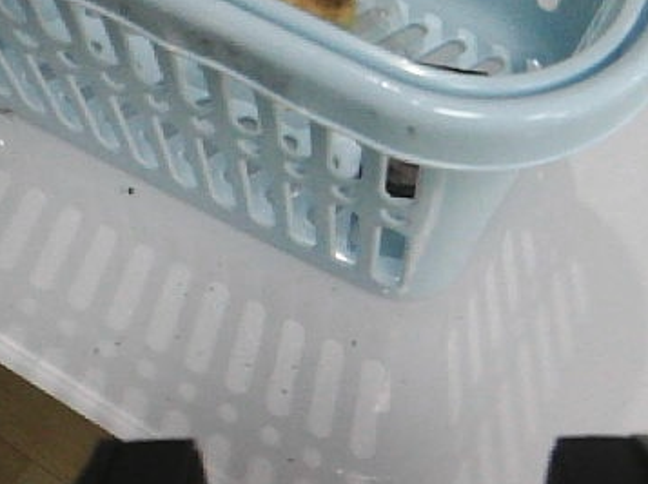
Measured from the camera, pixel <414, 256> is 33cm away.
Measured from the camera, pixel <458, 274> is 40cm away.
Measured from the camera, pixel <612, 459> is 10cm away.
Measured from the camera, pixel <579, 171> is 43cm away.
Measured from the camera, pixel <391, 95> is 21cm away.
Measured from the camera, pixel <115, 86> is 33cm away.
